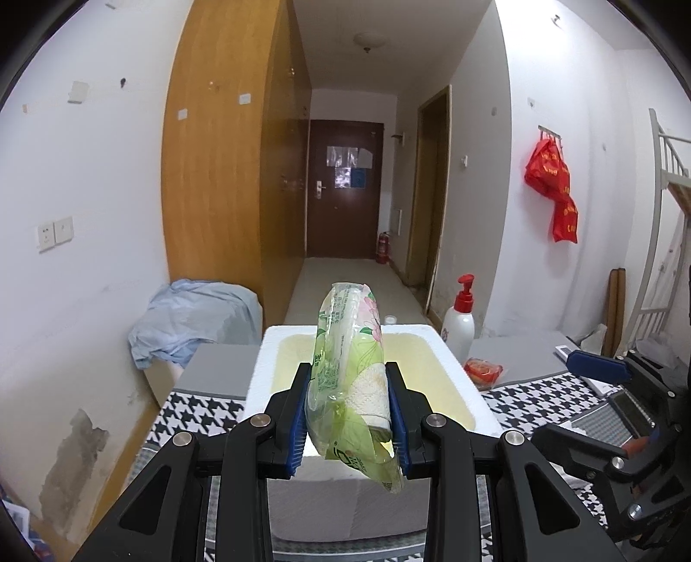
Who is nearer to the camera, the surface at [266, 247] or the surface at [421, 126]?
The surface at [266, 247]

Who is nearer to the camera, the surface at [392, 283] or the surface at [314, 316]?
The surface at [314, 316]

Who is nearer to the camera, the surface at [552, 265] or the surface at [337, 122]?
The surface at [552, 265]

the depth at the surface at [333, 282]? A rough figure will do. Don't use digits.
Three hundred centimetres

What distance is there between the surface at [333, 282] and the surface at [421, 126]? A rough figure will do. Don't use digits.
One hundred ninety-eight centimetres

Give an estimate of the distance between the surface at [552, 265] and the surface at [392, 283]. A rough figure will do. Don't use digits.
One hundred ninety-two centimetres

